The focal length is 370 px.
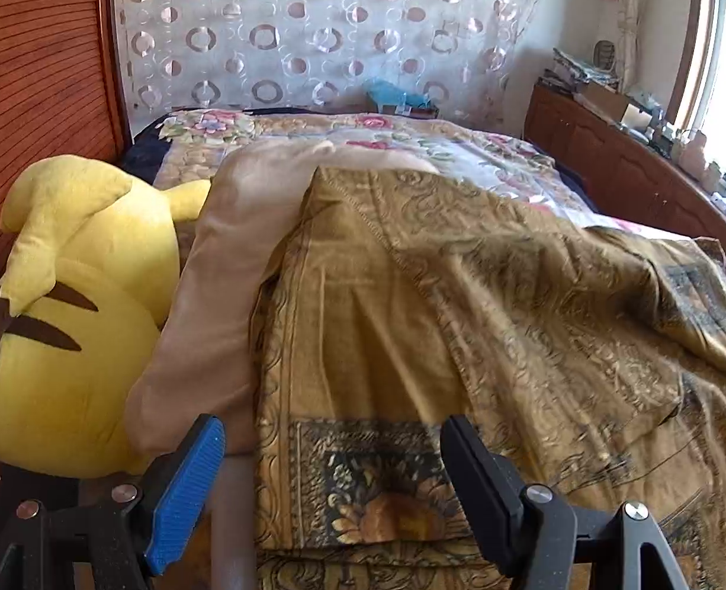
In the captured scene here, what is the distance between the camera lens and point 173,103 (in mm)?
1562

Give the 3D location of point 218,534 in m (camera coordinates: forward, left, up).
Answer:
(0.112, 0.055, -0.093)

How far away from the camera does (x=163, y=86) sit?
1.477m

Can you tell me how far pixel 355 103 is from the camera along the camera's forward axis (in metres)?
1.797

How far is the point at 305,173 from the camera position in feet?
0.813

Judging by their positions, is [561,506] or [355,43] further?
[355,43]

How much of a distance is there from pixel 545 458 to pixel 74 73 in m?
1.048

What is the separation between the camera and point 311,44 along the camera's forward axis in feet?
4.994

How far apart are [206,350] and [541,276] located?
7.11 inches

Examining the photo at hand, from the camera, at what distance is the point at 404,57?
1.650 m

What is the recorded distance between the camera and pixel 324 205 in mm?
196

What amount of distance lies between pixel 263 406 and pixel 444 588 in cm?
10.4

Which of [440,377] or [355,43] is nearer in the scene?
[440,377]

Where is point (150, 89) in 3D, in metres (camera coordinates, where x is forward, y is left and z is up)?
(1.466, 1.076, 1.121)

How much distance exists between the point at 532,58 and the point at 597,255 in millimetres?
2196

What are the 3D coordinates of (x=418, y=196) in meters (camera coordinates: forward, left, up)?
(0.222, -0.035, 0.061)

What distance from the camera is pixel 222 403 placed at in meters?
0.141

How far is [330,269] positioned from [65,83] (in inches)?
34.28

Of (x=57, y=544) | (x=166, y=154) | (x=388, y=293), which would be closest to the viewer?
(x=57, y=544)

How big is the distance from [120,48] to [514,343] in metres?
2.120

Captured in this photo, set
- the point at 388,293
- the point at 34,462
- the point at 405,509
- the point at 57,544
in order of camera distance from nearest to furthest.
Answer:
the point at 57,544
the point at 405,509
the point at 388,293
the point at 34,462

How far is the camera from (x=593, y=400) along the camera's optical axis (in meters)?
0.174

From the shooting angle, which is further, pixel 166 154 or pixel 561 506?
pixel 166 154
